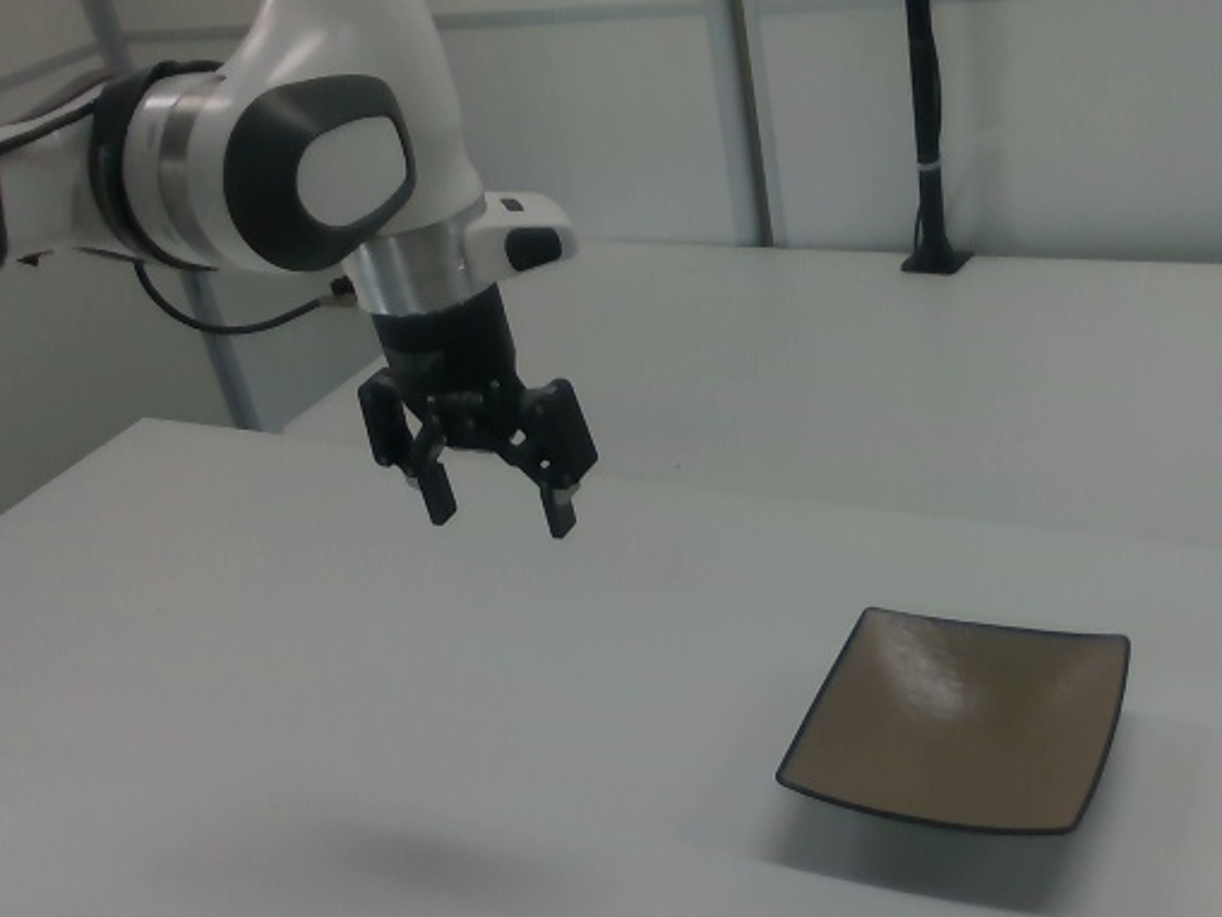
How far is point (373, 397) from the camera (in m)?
0.907
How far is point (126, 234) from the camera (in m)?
0.741
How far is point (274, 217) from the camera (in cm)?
69.4
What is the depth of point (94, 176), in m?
0.726
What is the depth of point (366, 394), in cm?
90.6
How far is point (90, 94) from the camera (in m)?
0.742
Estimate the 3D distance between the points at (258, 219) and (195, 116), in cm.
5.8
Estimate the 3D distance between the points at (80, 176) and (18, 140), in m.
0.033
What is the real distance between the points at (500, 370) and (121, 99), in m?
0.244
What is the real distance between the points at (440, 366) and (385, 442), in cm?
10.9
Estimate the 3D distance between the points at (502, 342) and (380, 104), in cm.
16.9
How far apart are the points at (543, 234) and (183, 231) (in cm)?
19.8
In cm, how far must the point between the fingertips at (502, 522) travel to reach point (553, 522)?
5.1
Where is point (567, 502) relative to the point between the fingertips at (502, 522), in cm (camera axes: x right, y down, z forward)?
4.7, -1.1, -3.8
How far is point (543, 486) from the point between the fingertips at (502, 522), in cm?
6.5
